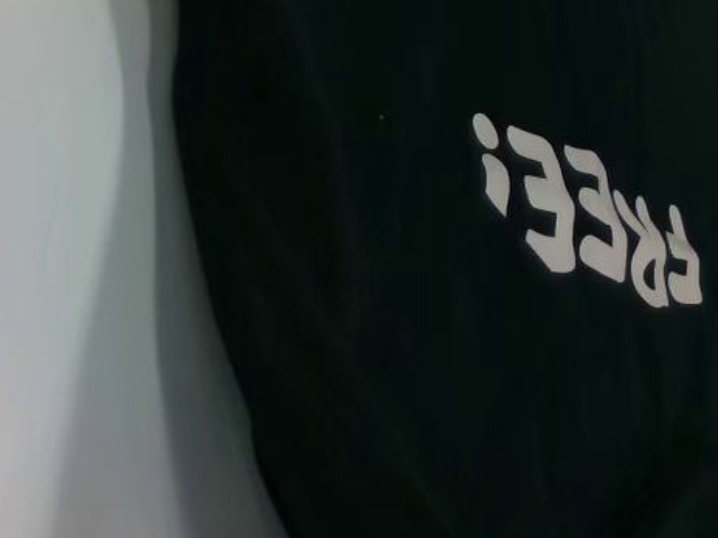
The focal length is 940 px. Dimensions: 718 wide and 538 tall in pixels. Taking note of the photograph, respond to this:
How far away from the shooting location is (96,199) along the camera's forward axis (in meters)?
0.19

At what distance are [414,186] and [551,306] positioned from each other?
0.08 meters

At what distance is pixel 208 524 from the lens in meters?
0.19

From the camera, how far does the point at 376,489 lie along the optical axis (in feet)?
0.63

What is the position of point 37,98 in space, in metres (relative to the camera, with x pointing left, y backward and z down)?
(0.065, -0.188, -0.035)

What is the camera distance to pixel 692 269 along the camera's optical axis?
42.1cm

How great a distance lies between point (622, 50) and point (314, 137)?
26.1cm

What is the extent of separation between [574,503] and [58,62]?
0.655 feet

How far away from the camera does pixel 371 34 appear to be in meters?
0.27

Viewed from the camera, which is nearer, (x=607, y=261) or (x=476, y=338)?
(x=476, y=338)

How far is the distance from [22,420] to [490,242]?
168 millimetres

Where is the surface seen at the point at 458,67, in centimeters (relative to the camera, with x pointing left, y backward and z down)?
(-3.3, -31.7, -6.7)

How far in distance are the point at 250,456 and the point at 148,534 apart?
32 mm

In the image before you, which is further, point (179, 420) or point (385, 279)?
point (385, 279)

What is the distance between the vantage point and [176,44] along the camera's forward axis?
22.2 centimetres

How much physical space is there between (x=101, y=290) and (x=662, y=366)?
25.0 cm

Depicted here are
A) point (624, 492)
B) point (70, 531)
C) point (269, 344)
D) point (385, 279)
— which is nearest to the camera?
point (70, 531)

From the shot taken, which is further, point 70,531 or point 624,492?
point 624,492

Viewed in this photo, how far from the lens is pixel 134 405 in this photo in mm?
185

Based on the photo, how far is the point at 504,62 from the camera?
13.56 inches

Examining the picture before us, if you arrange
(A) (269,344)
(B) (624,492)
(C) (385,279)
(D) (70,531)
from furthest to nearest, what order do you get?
1. (B) (624,492)
2. (C) (385,279)
3. (A) (269,344)
4. (D) (70,531)

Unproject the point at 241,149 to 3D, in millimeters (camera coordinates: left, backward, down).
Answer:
(26, -208, -27)

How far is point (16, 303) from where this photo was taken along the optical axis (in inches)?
6.76
